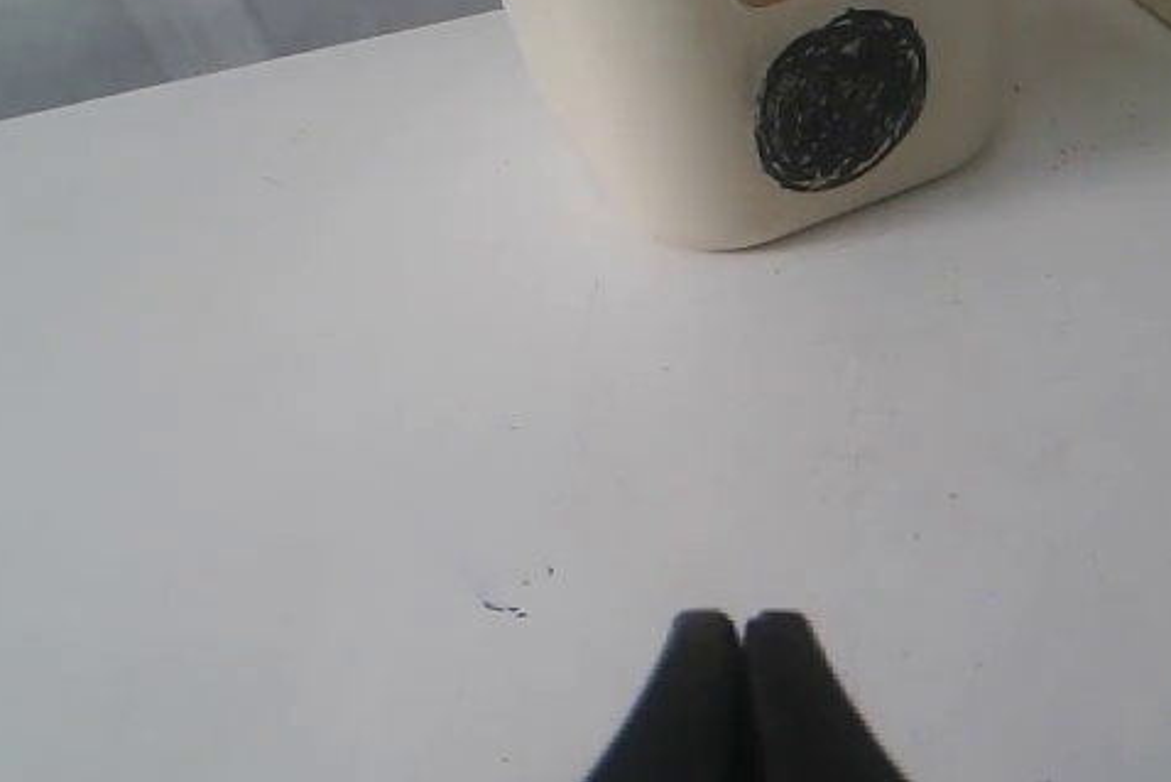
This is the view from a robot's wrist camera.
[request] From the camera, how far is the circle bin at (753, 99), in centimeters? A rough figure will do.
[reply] 41 cm
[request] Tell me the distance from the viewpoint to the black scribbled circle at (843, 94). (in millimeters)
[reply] 420 mm
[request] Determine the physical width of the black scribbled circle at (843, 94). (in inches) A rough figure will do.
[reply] 3 in
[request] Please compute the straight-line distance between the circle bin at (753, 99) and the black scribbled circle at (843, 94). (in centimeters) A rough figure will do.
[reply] 3 cm
